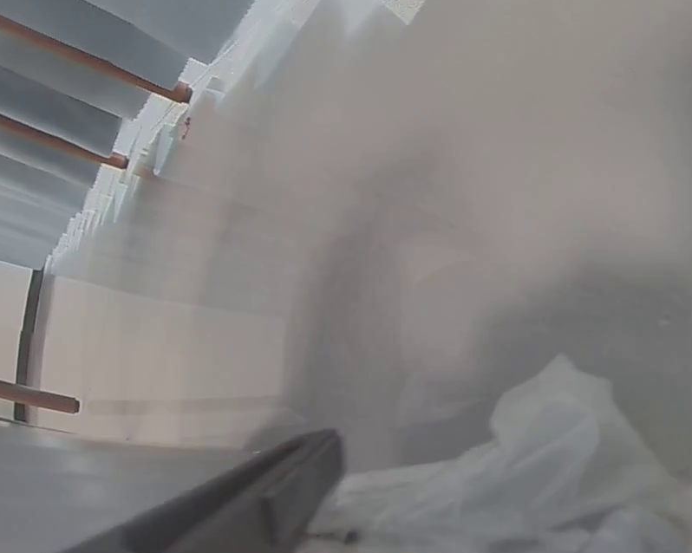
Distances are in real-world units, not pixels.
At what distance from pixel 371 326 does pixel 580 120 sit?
117 millimetres

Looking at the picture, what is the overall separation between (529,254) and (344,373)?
10.1cm

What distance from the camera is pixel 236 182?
352mm

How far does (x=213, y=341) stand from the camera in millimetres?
323

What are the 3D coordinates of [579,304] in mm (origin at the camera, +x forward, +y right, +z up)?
(121, 68, -10)

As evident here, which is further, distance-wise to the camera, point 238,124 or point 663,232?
point 238,124

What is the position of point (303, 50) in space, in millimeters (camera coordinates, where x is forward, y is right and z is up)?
(319, -39, 161)

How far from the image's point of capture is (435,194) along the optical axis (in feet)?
0.584

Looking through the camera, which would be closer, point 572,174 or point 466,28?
point 572,174

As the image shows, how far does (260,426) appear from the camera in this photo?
25.2 centimetres

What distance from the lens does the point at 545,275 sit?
132 mm

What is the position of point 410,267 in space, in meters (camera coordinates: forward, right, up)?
(0.181, 0.025, 0.003)

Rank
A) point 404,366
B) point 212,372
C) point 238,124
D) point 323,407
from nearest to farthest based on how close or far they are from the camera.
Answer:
point 404,366, point 323,407, point 212,372, point 238,124

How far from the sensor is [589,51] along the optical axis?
5.16 inches

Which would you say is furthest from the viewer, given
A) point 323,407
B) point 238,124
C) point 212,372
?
point 238,124

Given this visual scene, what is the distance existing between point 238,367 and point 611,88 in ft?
0.822

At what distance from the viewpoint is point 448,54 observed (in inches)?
7.48

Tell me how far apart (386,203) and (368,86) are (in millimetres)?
78

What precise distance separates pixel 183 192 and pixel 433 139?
0.352 m

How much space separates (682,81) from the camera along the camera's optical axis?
10.2 centimetres

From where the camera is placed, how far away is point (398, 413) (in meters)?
0.173

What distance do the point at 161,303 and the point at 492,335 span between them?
379mm

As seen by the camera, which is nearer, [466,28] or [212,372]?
[466,28]
